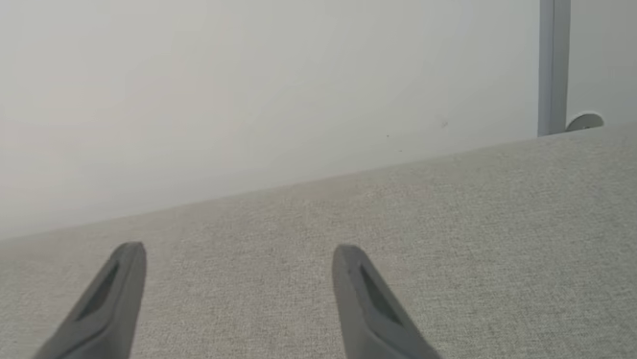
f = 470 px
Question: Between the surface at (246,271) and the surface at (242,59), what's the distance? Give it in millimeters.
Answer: 280 millimeters

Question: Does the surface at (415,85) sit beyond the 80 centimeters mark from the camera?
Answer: no

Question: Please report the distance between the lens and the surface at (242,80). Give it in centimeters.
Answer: 53 centimeters

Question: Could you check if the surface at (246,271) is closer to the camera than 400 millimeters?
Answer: yes

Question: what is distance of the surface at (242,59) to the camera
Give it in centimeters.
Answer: 52 centimeters

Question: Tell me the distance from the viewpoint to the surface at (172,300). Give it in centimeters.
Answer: 32 centimeters

